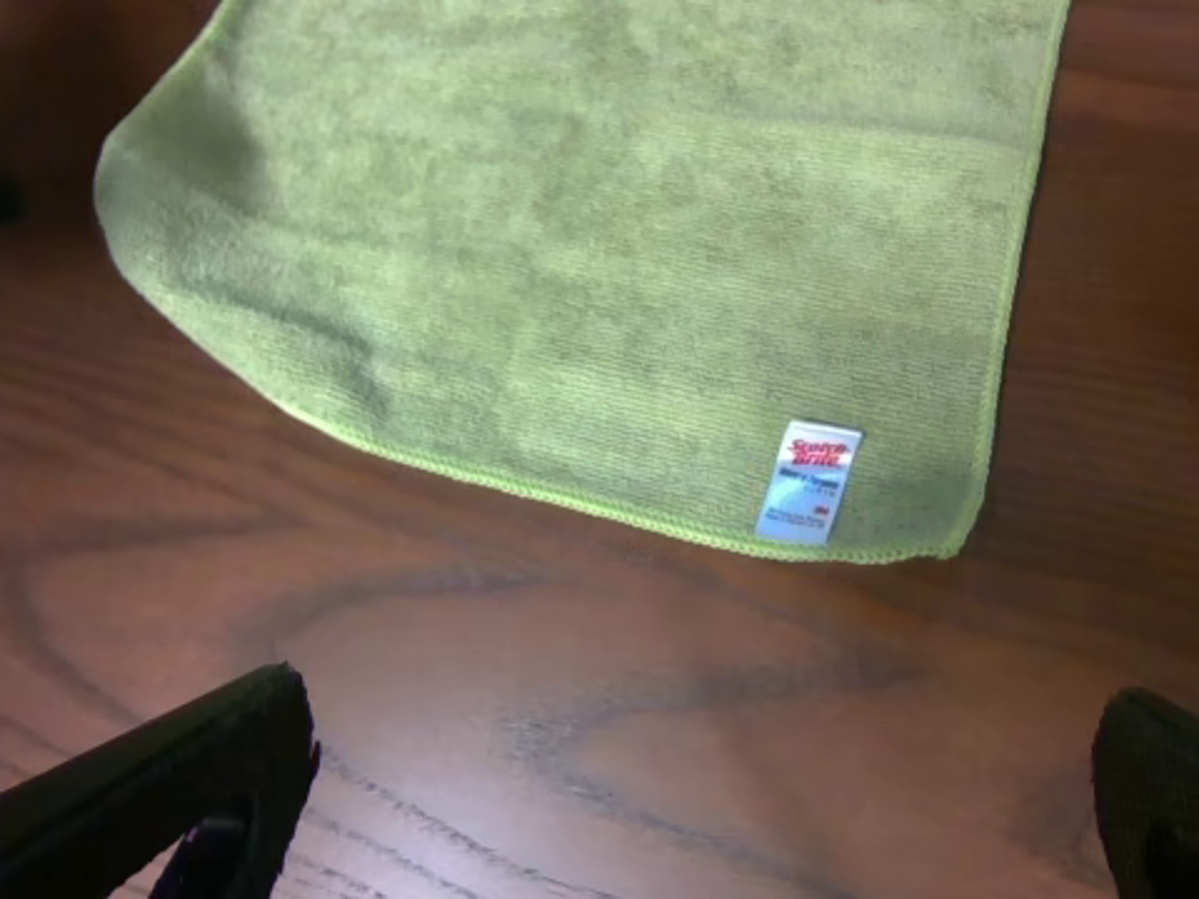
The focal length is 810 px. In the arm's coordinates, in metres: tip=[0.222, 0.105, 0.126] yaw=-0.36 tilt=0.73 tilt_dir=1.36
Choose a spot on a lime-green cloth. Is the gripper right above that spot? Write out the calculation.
Lime-green cloth: pixel (570, 235)
Where the gripper would land: (766, 713)
Gap right in the image ~ -0.060 m
Gap up in the image ~ 0.148 m
Image right, in the arm's axes = (cos(yaw), sin(yaw)) = (cos(-0.36), sin(-0.36)) = (0.936, -0.352)
Image up, in the arm's axes = (-sin(yaw), cos(yaw)) = (0.352, 0.936)
Move = gap right * image right + gap up * image up = -0.060 * (0.936, -0.352) + 0.148 * (0.352, 0.936) = (-0.004, 0.160) m
New position = tip + move = (0.222, 0.105) + (-0.004, 0.160) = (0.218, 0.265) m
Length of the move = sqrt((-0.004)**2 + 0.160**2) = 0.160 m
Lined up (within 0.02 m)? 0.160 >= 0.02, so no
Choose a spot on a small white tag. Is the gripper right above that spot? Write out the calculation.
Small white tag: pixel (820, 445)
Where the gripper would land: (766, 713)
Gap right in the image ~ 0.018 m
Gap up in the image ~ 0.074 m
Image right, in the arm's axes = (cos(yaw), sin(yaw)) = (cos(-0.36), sin(-0.36)) = (0.936, -0.352)
Image up, in the arm's axes = (-sin(yaw), cos(yaw)) = (0.352, 0.936)
Move = gap right * image right + gap up * image up = 0.018 * (0.936, -0.352) + 0.074 * (0.352, 0.936) = (0.043, 0.063) m
New position = tip + move = (0.222, 0.105) + (0.043, 0.063) = (0.265, 0.168) m
Length of the move = sqrt(0.043**2 + 0.063**2) = 0.076 m
Lined up (within 0.02 m)? 0.076 >= 0.02, so no
